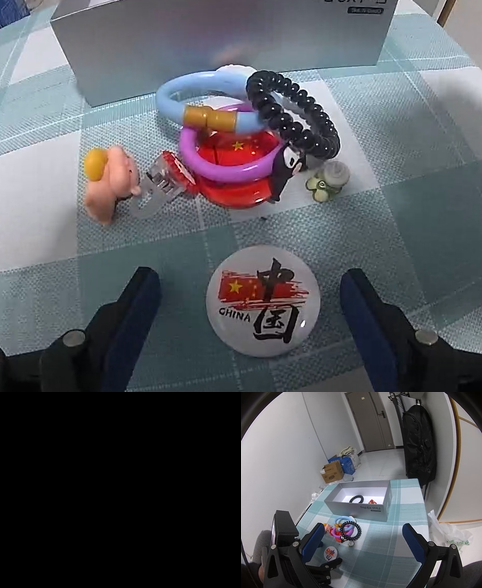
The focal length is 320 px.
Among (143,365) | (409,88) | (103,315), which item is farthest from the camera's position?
(409,88)

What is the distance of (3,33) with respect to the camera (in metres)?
0.225

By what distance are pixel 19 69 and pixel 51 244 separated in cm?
16.4

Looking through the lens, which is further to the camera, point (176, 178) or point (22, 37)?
point (22, 37)

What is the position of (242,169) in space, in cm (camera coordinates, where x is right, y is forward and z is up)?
(0.1, 12.2, 1.0)

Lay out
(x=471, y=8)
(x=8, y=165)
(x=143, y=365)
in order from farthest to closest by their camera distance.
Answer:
(x=471, y=8)
(x=8, y=165)
(x=143, y=365)

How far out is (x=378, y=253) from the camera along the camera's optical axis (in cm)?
12.6

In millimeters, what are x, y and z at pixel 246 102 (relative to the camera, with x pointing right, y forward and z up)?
(3, 162, 49)

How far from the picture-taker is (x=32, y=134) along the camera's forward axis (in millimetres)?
161

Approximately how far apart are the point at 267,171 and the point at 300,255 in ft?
0.120

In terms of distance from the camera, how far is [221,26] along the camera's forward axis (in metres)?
0.142

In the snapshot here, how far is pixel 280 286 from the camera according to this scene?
0.373ft

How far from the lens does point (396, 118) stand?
0.526 feet

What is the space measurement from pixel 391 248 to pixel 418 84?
0.119m

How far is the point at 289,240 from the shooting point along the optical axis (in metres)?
0.130

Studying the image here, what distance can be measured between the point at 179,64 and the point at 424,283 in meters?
0.162

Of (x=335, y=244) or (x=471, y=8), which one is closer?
(x=335, y=244)

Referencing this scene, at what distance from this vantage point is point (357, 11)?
0.143 meters

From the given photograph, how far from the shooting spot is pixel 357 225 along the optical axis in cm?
13.2

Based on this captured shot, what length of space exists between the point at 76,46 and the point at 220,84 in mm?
79

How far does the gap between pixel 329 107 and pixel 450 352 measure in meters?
0.136

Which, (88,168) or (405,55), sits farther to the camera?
(405,55)

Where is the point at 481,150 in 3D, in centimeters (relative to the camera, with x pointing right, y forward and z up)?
(14.5, 15.0, 2.8)
